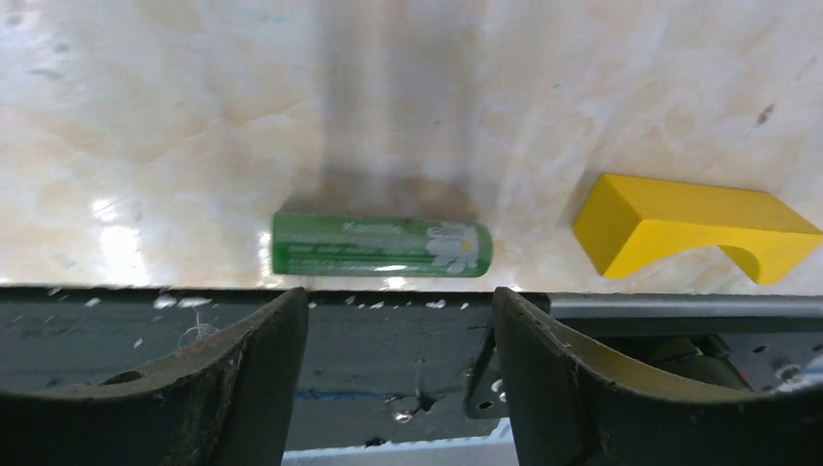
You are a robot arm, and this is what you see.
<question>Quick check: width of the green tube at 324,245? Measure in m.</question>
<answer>Around 0.018 meters</answer>
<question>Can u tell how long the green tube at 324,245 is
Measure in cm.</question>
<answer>Around 6.9 centimeters</answer>
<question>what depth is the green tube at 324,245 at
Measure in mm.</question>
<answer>Around 126 millimeters</answer>
